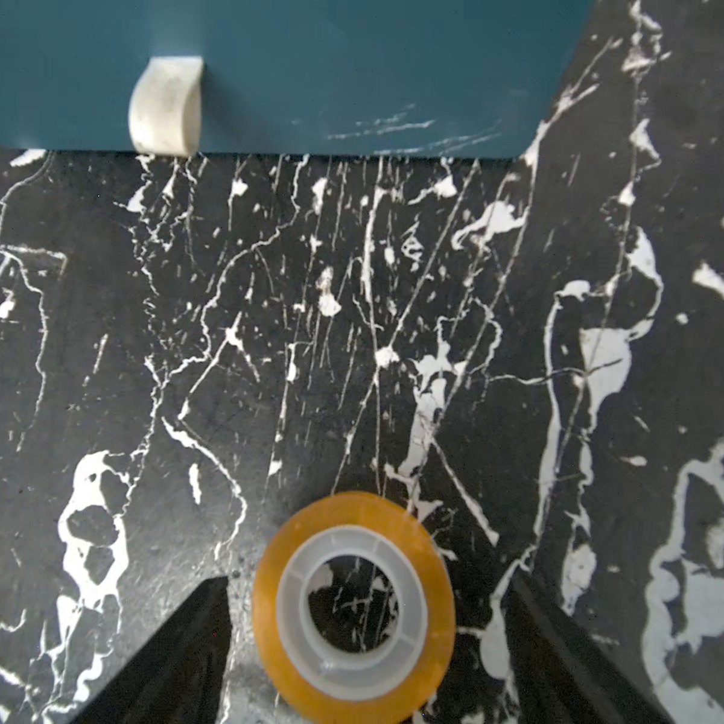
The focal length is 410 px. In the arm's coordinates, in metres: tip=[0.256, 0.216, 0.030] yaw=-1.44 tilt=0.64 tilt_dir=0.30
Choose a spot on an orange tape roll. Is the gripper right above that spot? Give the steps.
Orange tape roll: at (344, 687)
Going straight down, the gripper lands at: (378, 579)
Offset right in the image ≈ -0.008 m
Offset up in the image ≈ -0.025 m
Image right, in the arm's axes = (cos(yaw), sin(yaw)) = (cos(-1.44), sin(-1.44)) = (0.130, -0.991)
Image up, in the arm's axes = (-sin(yaw), cos(yaw)) = (0.991, 0.130)
Move = offset right · image right + offset up · image up = -0.008 · (0.130, -0.991) + (-0.025) · (0.991, 0.130) = (-0.026, 0.005) m
New position = tip + move = (0.256, 0.216) + (-0.026, 0.005) = (0.230, 0.221) m
Distance to move = √((-0.026)² + 0.005²) = 0.026 m
Lined up (within 0.02 m)? 0.026 ≥ 0.02, so no
